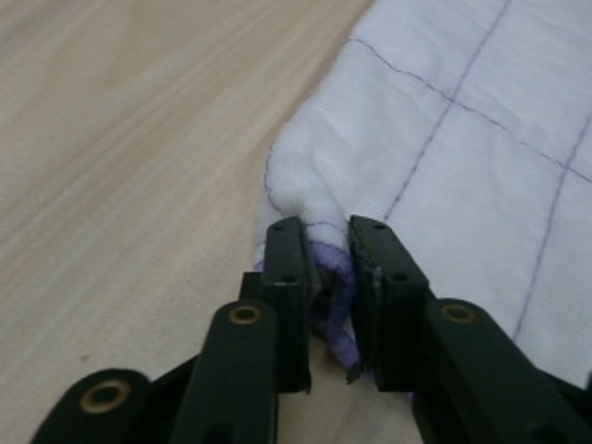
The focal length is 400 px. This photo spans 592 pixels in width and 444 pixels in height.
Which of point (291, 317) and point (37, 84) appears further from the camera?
point (37, 84)

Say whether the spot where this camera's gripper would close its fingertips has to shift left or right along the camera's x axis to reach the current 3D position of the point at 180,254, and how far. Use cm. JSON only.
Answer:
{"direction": "left", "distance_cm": 4.2}

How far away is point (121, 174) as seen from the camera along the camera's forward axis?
123mm

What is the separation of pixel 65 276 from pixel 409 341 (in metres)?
0.090

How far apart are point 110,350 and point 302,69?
11.4cm

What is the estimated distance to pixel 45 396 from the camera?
0.095m

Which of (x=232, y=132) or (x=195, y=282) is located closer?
(x=195, y=282)

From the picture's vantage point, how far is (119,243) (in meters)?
0.114

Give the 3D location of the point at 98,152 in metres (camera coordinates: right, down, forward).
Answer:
(-0.062, -0.022, 0.125)

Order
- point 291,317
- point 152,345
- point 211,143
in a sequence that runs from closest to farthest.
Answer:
1. point 291,317
2. point 152,345
3. point 211,143

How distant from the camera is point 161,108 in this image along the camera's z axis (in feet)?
0.443

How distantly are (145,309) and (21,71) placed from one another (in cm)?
9.6

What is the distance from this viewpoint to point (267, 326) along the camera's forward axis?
0.067 meters

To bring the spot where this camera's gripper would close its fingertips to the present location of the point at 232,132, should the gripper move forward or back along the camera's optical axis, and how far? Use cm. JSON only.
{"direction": "forward", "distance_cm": 2.1}

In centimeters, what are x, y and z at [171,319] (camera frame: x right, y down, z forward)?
(-3.3, 2.6, 10.7)

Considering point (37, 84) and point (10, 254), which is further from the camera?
point (37, 84)

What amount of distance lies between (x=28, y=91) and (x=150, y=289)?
0.082 metres

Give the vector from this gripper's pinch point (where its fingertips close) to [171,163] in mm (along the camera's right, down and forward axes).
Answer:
(-48, -26, 13)

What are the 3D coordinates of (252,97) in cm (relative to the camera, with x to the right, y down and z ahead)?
(-1.5, -4.4, 14.2)

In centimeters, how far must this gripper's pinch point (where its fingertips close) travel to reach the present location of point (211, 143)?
5.3

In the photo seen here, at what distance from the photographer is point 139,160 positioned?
0.126 m

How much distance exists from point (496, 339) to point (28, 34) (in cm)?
17.3

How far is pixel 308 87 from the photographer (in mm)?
143

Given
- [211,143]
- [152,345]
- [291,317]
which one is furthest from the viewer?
[211,143]

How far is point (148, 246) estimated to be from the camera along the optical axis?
11.4 centimetres

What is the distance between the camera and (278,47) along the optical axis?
0.154m

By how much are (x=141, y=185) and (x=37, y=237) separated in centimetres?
3.1
